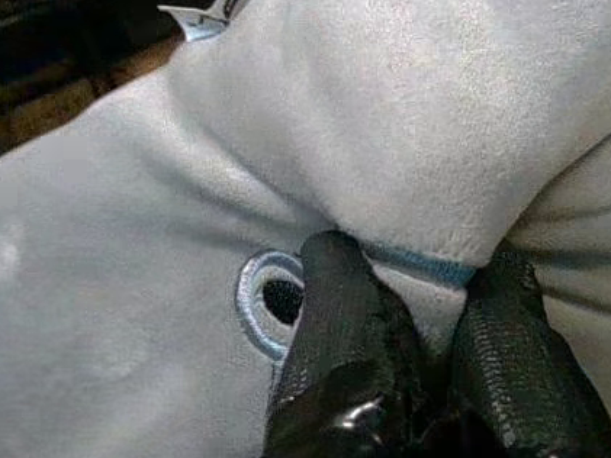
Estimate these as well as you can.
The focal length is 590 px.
The surface at (608,264) is at a depth of 10 centimetres.
The distance between the camera and the surface at (544,248) comes out to 9 centimetres.
The surface at (591,286) appears at a camera distance of 10 centimetres.
The grey pillow at (161,235) has a depth from the camera of 12 centimetres.
The vector from the grey pillow at (161,235) to the surface at (608,264) has a length of 8 centimetres.
